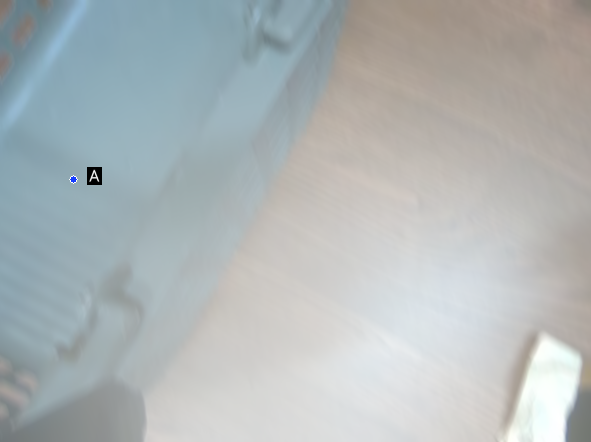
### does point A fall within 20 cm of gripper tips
no

